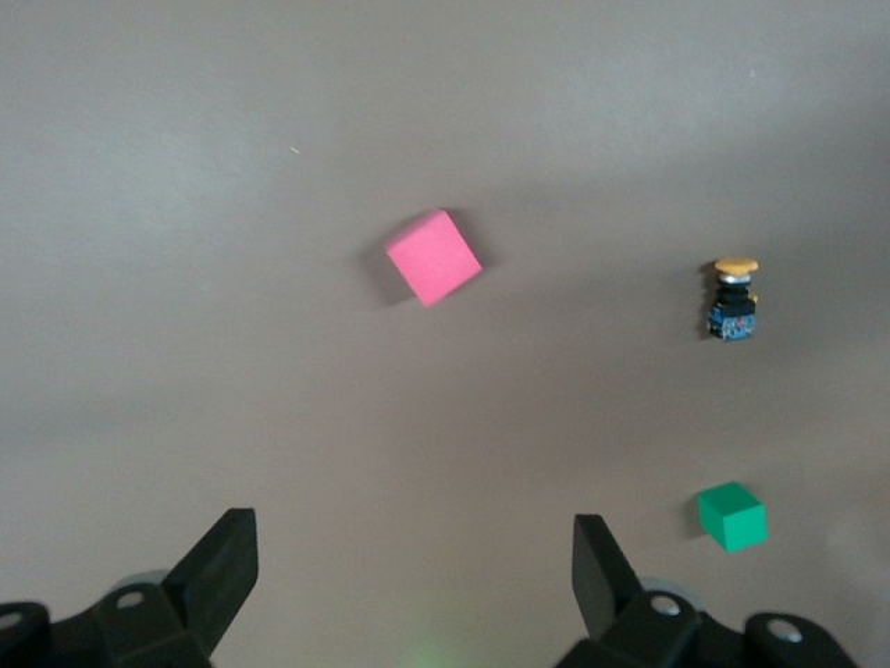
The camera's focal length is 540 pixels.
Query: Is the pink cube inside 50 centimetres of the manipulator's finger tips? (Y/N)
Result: Y
